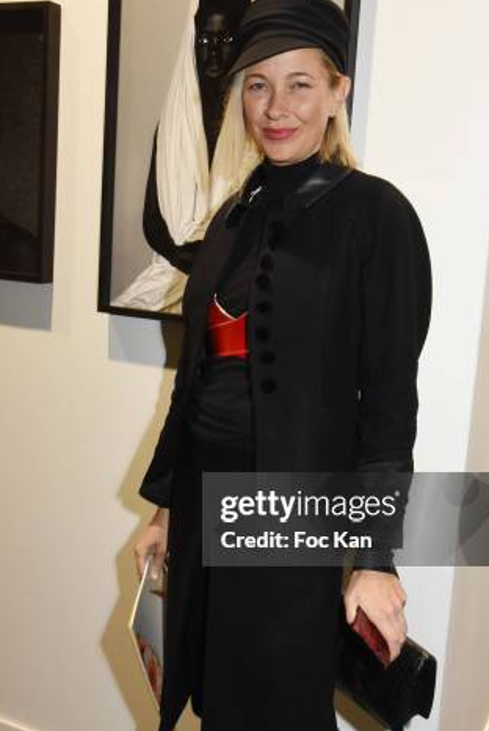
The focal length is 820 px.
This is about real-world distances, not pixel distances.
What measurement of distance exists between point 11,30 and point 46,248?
503 mm

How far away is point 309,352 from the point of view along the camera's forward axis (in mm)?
1209

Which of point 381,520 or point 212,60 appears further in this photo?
point 212,60

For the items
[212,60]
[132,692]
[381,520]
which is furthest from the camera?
[132,692]

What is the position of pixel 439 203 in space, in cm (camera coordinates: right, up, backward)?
(37, 31, -154)

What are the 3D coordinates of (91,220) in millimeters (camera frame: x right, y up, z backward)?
(-357, 339, -1940)

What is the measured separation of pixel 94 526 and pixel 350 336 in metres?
1.09

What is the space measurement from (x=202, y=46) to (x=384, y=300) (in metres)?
0.84

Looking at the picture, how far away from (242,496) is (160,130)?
2.92ft

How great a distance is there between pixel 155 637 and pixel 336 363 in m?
0.61

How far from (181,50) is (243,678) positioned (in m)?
1.24

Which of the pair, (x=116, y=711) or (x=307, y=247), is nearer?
(x=307, y=247)

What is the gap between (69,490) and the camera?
82.1 inches

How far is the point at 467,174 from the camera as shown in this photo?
59.3 inches

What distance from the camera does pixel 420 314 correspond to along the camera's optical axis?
1218 mm

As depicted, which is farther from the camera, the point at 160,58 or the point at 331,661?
the point at 160,58

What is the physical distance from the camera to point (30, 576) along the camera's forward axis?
2181 millimetres

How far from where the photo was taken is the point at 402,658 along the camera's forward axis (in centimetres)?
117

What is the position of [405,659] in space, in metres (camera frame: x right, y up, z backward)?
(0.23, -0.42, -1.17)

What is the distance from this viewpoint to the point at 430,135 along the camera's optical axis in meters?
1.53

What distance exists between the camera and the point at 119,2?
5.84 ft

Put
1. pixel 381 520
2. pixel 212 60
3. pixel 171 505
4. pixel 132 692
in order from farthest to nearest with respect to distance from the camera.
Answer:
pixel 132 692 → pixel 212 60 → pixel 171 505 → pixel 381 520

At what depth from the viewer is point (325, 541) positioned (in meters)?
1.25
